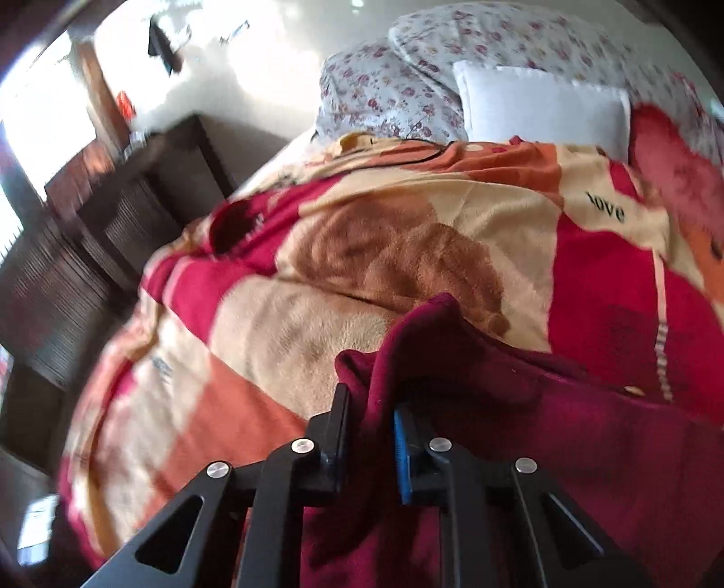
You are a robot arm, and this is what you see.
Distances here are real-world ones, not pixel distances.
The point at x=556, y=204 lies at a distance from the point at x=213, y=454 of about 15.1 inches.
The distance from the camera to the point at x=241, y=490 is 2.4 inches.
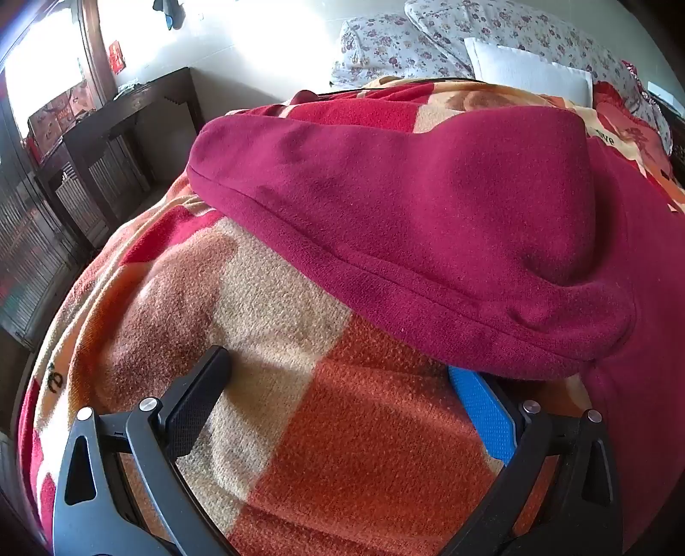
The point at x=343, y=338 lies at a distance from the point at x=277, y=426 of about 1.7 inches.
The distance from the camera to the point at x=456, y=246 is 4.1 inches.
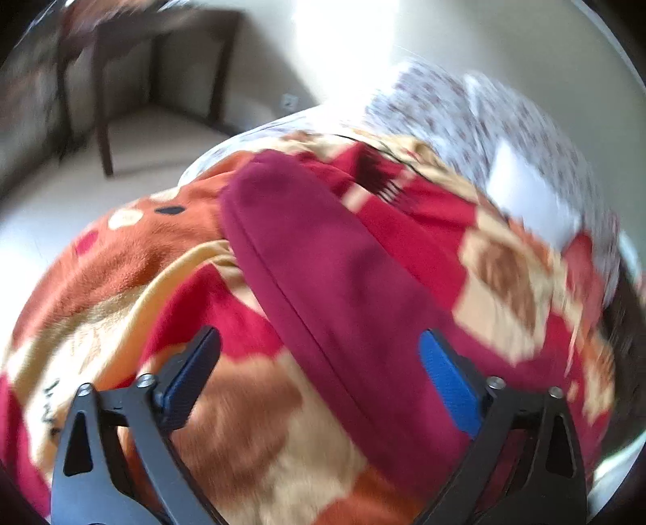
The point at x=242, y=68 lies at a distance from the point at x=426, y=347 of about 61.1 inches.
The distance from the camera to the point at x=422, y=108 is 23.3 inches.
